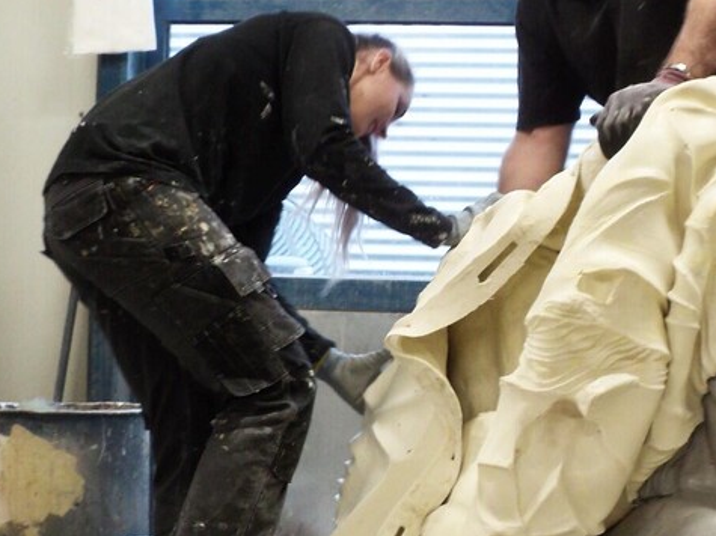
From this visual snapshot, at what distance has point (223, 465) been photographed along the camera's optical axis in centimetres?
238

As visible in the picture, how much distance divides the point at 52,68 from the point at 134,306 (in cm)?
177

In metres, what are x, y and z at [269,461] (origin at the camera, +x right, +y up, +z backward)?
(-0.17, -0.36, -2.39)

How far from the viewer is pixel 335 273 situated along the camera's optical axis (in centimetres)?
379

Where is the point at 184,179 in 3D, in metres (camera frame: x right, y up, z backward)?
(-0.34, 0.17, -2.55)

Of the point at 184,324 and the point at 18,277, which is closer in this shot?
the point at 184,324

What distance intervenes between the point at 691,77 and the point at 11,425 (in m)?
2.17

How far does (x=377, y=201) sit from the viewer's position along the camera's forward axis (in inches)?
98.5

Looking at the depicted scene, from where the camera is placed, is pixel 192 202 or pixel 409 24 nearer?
pixel 192 202

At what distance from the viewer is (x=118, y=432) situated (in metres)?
3.44

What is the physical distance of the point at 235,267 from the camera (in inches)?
94.9

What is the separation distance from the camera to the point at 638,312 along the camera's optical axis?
1.37m

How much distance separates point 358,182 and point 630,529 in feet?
3.96

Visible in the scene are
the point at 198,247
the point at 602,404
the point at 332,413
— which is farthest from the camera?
the point at 332,413

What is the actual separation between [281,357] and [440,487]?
80cm

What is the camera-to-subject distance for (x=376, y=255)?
154 inches

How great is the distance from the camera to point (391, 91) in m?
2.76

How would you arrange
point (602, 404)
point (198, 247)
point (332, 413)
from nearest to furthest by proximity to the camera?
point (602, 404)
point (198, 247)
point (332, 413)

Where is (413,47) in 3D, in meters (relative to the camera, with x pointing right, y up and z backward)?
(0.17, 0.68, -3.91)

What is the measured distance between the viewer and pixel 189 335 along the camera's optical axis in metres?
2.43

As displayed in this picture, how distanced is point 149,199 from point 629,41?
0.97 m

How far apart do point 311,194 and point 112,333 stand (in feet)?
2.16

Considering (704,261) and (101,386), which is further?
(101,386)
